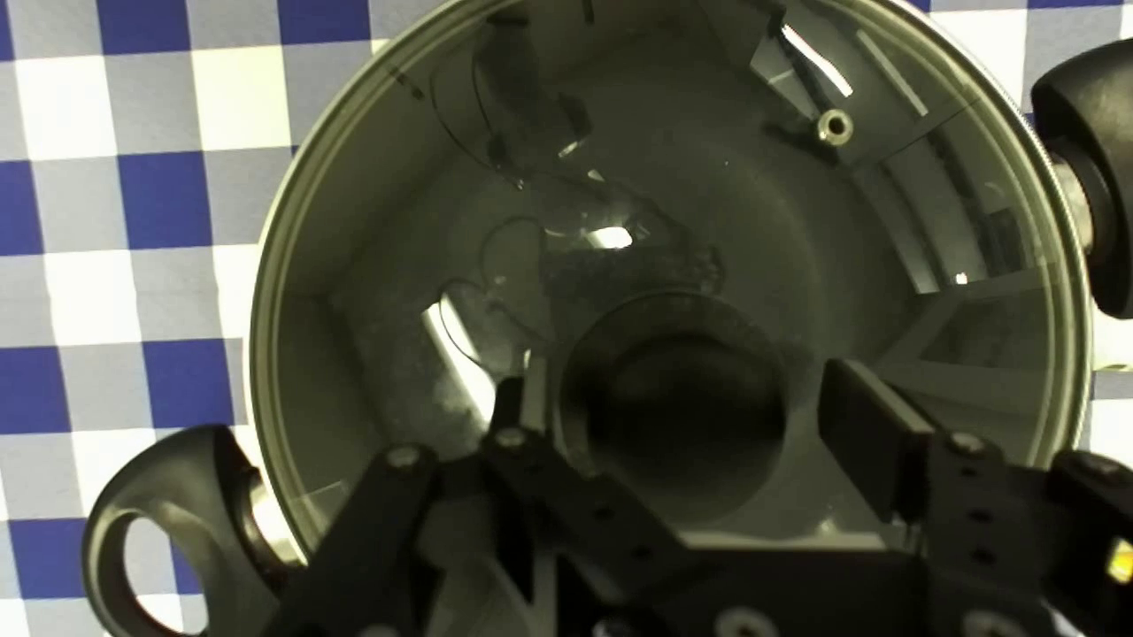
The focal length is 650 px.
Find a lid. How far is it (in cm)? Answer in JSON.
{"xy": [639, 202], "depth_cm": 28.5}
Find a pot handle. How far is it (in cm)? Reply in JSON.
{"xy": [179, 487], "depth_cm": 21.1}
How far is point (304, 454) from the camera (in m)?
0.217
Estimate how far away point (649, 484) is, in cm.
16.2
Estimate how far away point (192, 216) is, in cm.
30.1
